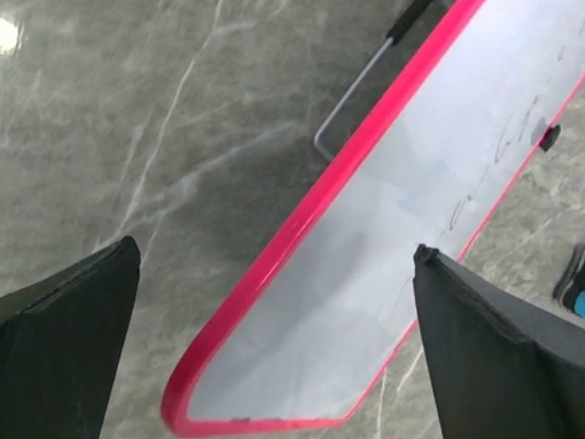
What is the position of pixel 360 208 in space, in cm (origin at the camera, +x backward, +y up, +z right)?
(-16.2, 0.4, 2.1)

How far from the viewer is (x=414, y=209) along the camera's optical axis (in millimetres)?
218

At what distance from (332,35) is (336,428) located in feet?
1.00

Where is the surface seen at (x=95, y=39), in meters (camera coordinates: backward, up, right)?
(-0.280, 0.098, -0.107)

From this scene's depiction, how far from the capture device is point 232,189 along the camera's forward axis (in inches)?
13.32

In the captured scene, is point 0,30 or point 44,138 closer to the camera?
point 0,30

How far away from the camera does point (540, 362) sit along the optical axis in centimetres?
7.5

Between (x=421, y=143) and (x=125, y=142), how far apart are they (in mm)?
188

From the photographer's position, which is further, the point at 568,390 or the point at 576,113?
the point at 576,113

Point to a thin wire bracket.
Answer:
(352, 90)

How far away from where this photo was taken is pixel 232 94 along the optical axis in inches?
12.77

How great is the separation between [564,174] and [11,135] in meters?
0.47

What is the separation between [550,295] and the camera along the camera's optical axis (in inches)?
20.99

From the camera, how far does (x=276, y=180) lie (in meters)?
0.35

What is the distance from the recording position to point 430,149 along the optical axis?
0.19 metres

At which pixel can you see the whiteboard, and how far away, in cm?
(471,137), 23.0 cm

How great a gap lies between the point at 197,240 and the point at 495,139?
0.19 m

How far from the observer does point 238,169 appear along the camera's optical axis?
33.7 centimetres

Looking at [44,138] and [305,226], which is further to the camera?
[44,138]
